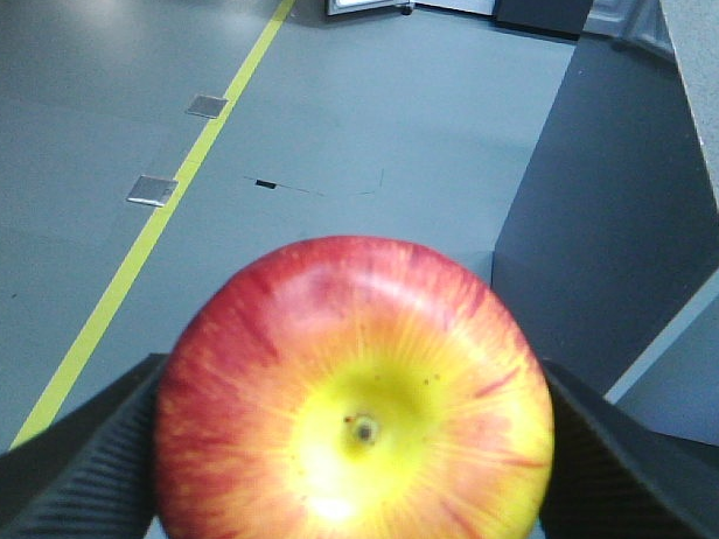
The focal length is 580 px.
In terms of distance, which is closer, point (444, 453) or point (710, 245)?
point (444, 453)

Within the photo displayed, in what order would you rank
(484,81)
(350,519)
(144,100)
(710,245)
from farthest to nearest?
(484,81)
(144,100)
(710,245)
(350,519)

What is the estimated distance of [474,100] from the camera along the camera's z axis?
217.9 centimetres

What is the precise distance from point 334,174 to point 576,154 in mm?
978

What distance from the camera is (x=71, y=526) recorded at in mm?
81

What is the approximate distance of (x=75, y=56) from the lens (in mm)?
2201

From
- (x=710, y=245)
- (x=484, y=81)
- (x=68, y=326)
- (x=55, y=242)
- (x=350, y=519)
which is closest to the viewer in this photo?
(x=350, y=519)

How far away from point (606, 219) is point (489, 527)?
80.0 centimetres

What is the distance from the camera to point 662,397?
1.122 m

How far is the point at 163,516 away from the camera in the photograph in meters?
0.100

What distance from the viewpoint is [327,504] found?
9.3 cm

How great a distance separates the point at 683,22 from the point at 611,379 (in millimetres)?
468

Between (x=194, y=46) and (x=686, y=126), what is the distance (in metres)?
2.087

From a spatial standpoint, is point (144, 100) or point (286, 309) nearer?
point (286, 309)

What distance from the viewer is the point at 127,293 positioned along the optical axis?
1.544 metres

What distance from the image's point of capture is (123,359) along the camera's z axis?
1422 millimetres

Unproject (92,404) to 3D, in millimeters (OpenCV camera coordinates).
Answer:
(-48, 24, 104)

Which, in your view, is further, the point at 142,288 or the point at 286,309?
the point at 142,288

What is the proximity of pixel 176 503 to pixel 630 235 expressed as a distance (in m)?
0.735

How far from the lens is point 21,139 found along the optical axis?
189.1 cm

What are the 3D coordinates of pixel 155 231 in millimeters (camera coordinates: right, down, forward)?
(-597, -111, 1683)

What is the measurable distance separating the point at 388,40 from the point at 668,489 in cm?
253.0

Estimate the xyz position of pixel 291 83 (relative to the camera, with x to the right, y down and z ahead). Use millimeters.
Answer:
(-260, -710, 2176)
